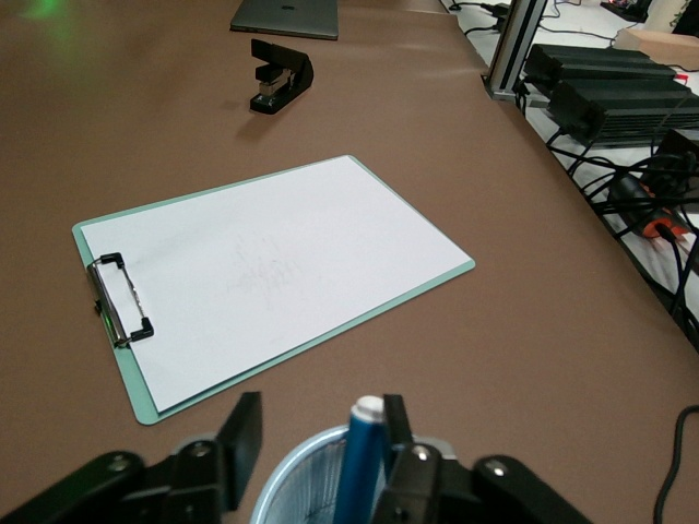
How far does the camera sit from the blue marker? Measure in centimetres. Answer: 16.3 cm, roughly.
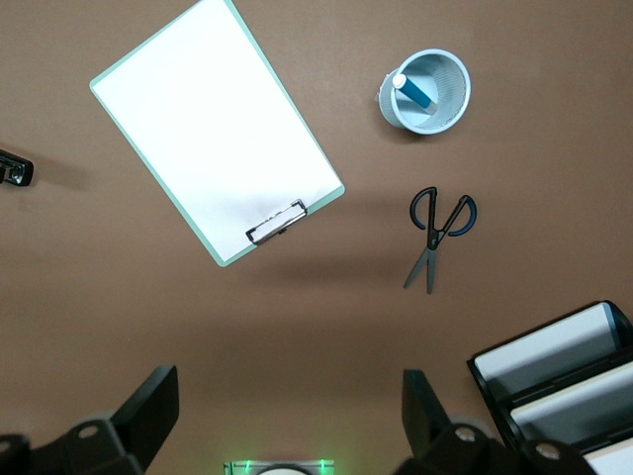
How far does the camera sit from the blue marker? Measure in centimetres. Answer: 40.8 cm, roughly.
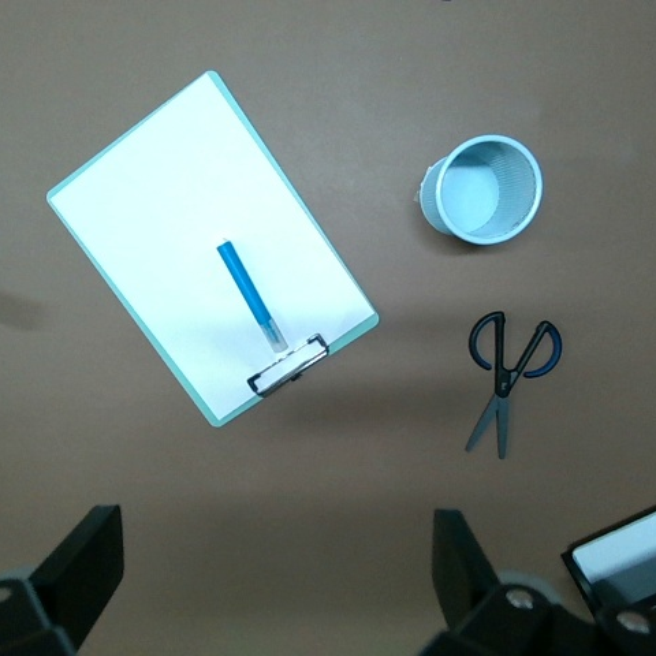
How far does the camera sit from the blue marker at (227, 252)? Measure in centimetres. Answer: 54.1 cm, roughly.
